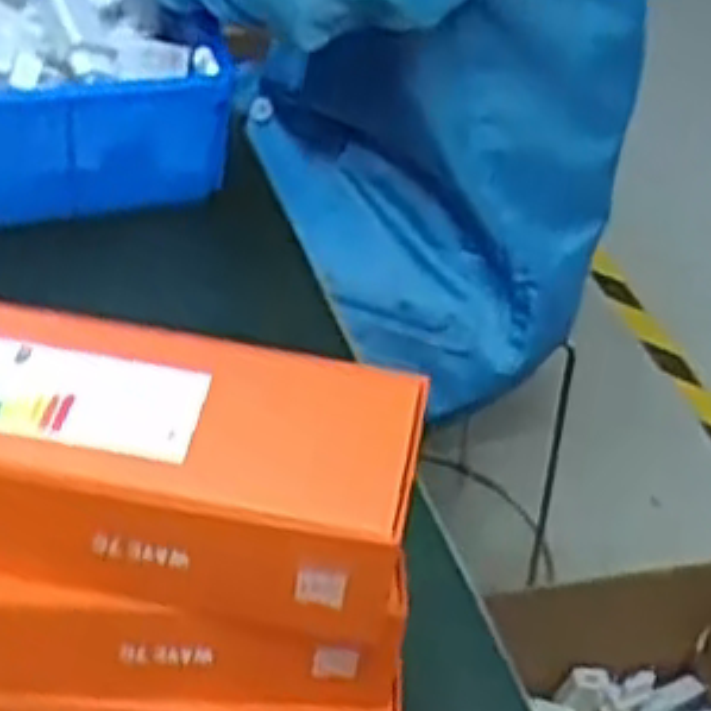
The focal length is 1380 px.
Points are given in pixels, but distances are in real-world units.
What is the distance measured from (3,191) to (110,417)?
1.390 feet

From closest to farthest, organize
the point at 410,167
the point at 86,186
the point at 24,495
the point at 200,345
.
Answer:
1. the point at 24,495
2. the point at 200,345
3. the point at 86,186
4. the point at 410,167

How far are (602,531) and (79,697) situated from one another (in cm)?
131.6

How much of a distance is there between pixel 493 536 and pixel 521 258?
2.240 ft

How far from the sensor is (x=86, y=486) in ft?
1.559

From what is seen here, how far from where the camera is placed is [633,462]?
1.695 metres

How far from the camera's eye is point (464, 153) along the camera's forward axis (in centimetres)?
113.7

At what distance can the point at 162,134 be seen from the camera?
89.5cm

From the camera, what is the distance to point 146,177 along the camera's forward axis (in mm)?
910

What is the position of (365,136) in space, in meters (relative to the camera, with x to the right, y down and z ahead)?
(0.007, -0.187, 1.208)

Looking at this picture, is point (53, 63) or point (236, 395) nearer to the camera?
point (236, 395)

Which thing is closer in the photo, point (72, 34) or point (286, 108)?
point (72, 34)

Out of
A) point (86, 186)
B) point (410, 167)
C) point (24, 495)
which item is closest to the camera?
point (24, 495)

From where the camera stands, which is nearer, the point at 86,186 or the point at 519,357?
the point at 86,186

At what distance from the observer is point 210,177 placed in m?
0.934

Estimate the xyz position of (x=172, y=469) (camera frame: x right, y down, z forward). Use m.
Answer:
(-0.065, 0.040, 0.482)

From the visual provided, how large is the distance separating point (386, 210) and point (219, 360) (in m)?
0.688

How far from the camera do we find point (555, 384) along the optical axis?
73.64 inches

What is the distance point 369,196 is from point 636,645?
1.600 ft

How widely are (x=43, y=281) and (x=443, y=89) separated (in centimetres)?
35.2

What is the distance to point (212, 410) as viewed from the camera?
513 mm

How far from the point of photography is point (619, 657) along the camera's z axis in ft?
4.329

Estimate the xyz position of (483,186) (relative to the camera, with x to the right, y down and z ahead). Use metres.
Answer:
(0.104, -0.138, 1.160)
